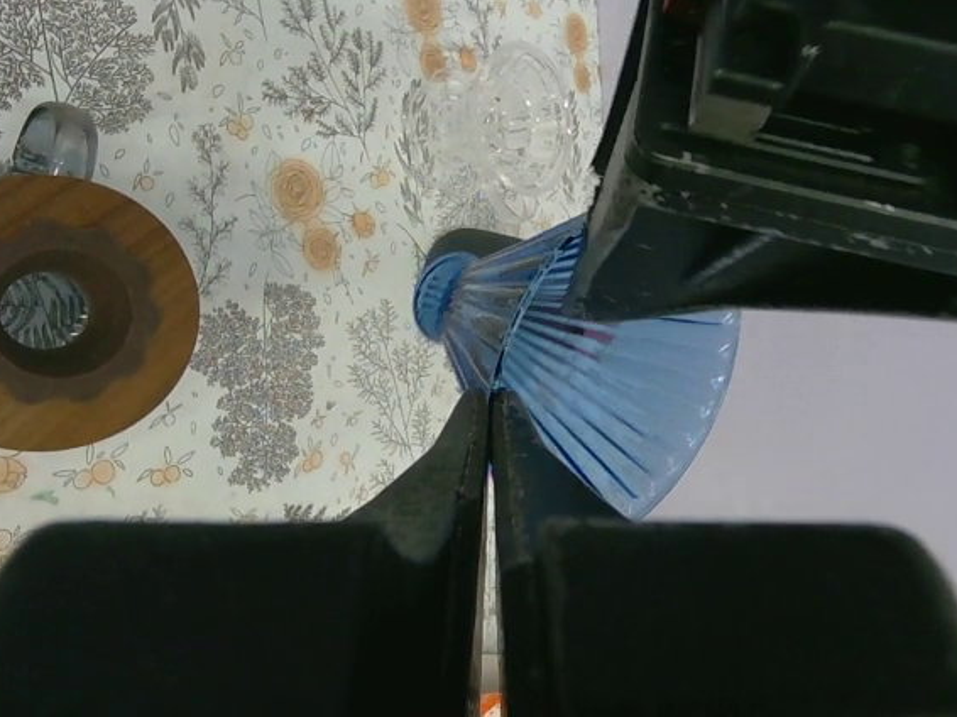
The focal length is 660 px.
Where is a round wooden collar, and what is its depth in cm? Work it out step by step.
Position in the image: (17, 396)
Opposite edges: (73, 180), (73, 447)
Span in pixels = 447 - 180 = 267 px
True span ≈ 9.8 cm
Distance = focal length × true span / span in pixels = 660 × 9.8 / 267 = 24.2 cm
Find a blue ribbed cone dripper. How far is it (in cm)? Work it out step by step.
Position in the image: (621, 396)
Opposite edges: (480, 258), (706, 434)
Span in pixels = √((706 - 480)² + (434 - 258)²) = 286 px
True span ≈ 8.4 cm
Distance = focal length × true span / span in pixels = 660 × 8.4 / 286 = 19.4 cm
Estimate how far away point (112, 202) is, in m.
0.248
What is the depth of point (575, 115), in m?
0.649
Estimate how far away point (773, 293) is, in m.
0.136
